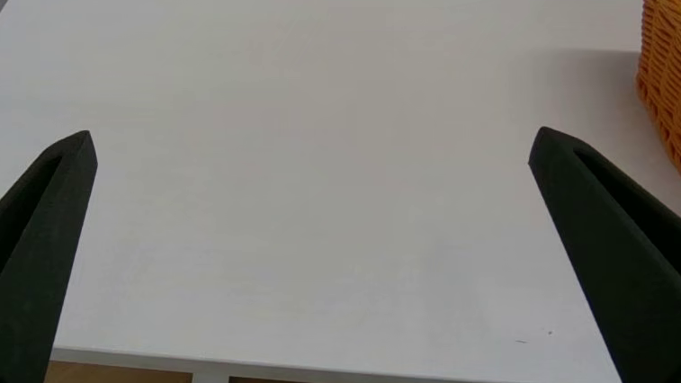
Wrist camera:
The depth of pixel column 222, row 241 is thirty-one centimetres.
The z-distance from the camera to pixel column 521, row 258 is thirty-three centimetres.
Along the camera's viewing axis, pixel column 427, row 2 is forty-seven centimetres out.
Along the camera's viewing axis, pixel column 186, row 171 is thirty-four centimetres out.
